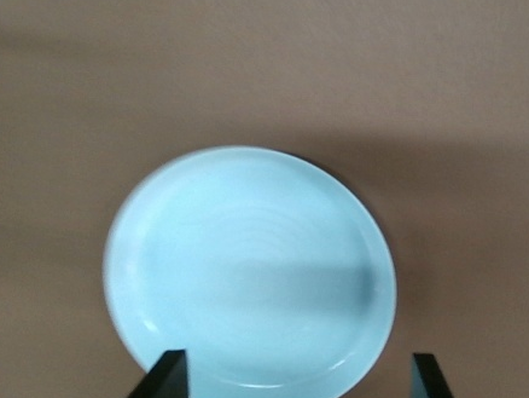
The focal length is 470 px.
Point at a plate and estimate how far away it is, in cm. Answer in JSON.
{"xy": [246, 260], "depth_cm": 30.9}
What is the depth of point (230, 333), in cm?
32.2
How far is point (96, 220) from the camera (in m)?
0.31
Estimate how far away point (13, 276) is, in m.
0.33
